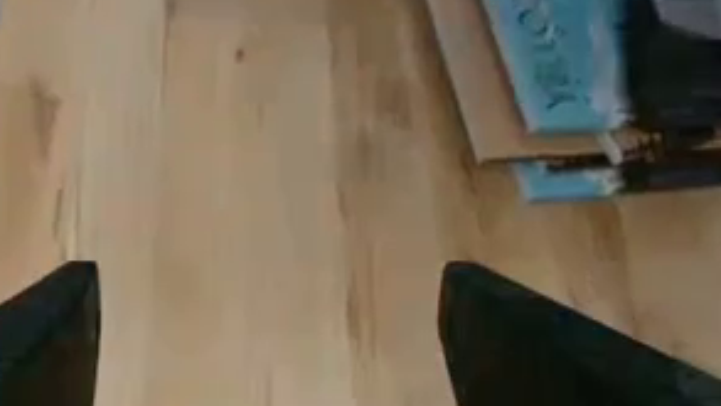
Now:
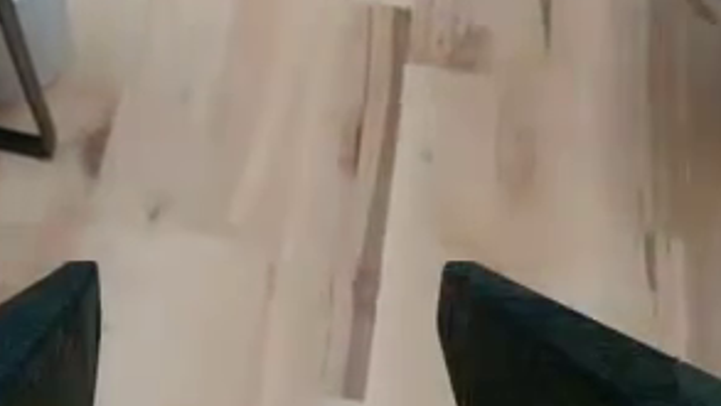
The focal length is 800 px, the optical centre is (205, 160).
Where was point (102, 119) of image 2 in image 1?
out of view
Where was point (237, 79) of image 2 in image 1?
out of view
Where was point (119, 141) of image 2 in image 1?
out of view
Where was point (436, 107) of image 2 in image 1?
out of view
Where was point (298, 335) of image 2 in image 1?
out of view
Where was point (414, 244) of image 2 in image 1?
out of view
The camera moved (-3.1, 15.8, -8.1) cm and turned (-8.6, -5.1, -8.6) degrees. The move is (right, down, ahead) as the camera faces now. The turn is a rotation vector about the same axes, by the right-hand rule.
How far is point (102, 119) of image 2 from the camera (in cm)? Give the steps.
Match in image 1: out of view, so can't triangulate
Depth ≈ 37.5 cm
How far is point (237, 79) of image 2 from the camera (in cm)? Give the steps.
Match in image 1: out of view, so can't triangulate
Depth ≈ 38.6 cm
